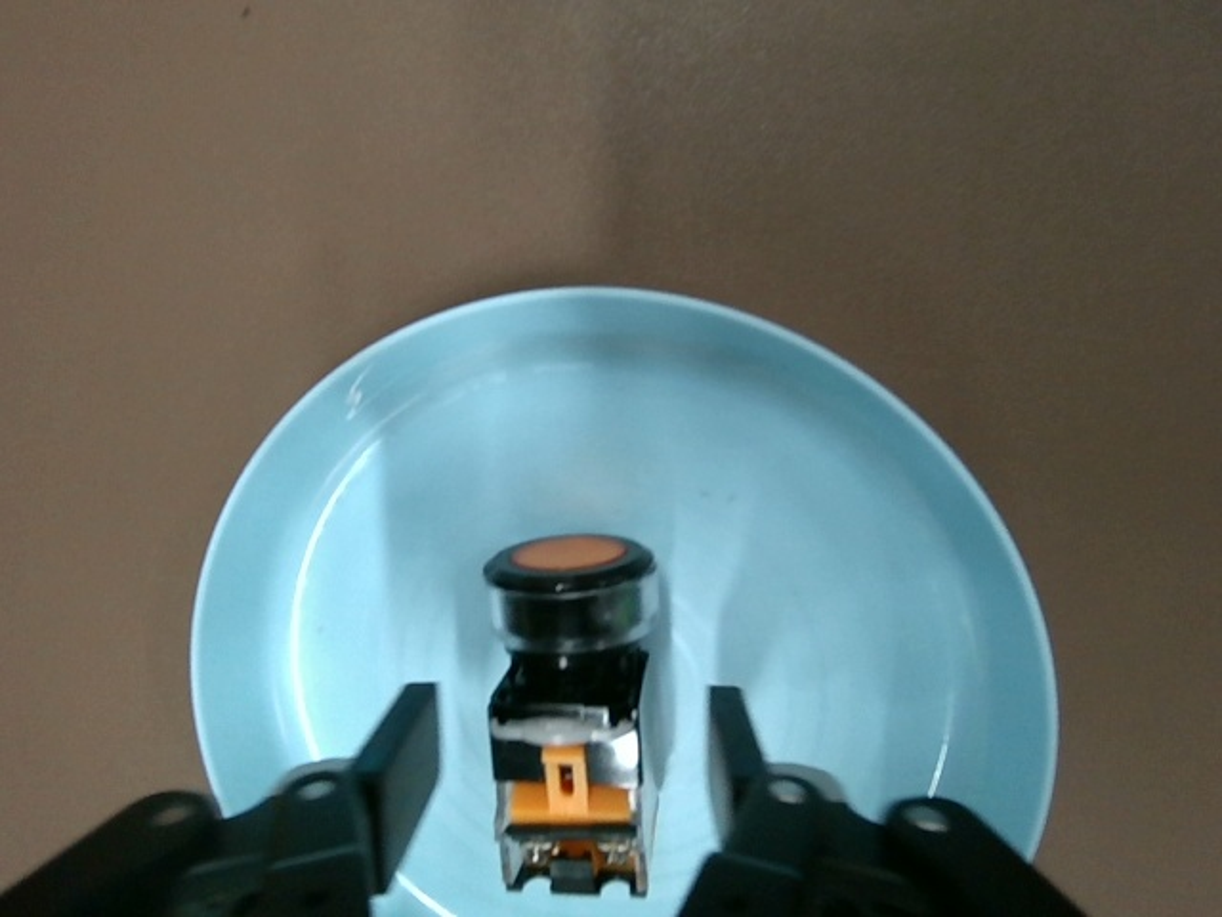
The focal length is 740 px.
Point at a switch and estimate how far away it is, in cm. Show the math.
Pixel: (569, 711)
Endpoints: (489, 716), (640, 716)
Size in the image = 640 - 489 = 151 px
Real size ≈ 2.8 cm
Distance = focal length × real size / size in the image = 740 × 2.8 / 151 = 13.7 cm
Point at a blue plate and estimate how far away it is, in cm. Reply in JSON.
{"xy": [860, 554], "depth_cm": 15.7}
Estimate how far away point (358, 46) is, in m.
0.16
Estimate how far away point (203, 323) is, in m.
0.17
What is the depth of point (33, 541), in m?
0.19
